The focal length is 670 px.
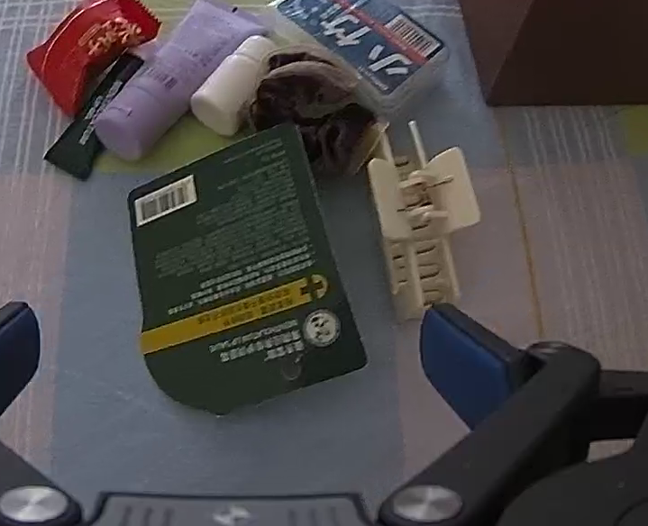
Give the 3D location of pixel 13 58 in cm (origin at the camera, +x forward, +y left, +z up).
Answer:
(33.0, 17.0, 11.0)

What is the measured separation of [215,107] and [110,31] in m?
0.067

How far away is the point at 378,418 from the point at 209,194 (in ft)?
0.403

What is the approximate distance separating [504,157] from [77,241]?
216mm

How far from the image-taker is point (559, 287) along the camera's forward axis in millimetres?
315

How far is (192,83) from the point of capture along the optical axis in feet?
1.023

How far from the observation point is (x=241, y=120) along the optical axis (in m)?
0.311

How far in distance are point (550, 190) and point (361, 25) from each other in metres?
0.128

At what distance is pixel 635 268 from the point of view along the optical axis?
322mm

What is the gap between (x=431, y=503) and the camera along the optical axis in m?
0.068

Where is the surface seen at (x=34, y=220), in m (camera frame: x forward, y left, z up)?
(0.301, 0.138, 0.018)

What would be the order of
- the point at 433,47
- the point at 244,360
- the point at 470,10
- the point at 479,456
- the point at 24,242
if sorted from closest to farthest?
the point at 479,456 → the point at 244,360 → the point at 24,242 → the point at 433,47 → the point at 470,10

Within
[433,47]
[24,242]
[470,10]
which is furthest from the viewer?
[470,10]

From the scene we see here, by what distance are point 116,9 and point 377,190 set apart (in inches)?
6.39

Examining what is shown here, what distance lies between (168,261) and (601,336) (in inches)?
8.18

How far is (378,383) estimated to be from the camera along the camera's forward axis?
0.292 meters

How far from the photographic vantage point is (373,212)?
31.9cm

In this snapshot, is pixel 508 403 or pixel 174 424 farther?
pixel 174 424

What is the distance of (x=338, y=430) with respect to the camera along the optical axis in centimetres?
28.4

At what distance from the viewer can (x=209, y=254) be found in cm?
28.4

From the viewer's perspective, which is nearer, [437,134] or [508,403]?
[508,403]

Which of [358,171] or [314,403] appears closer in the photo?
[314,403]

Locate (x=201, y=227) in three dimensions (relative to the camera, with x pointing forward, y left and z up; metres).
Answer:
(0.289, 0.053, 0.015)
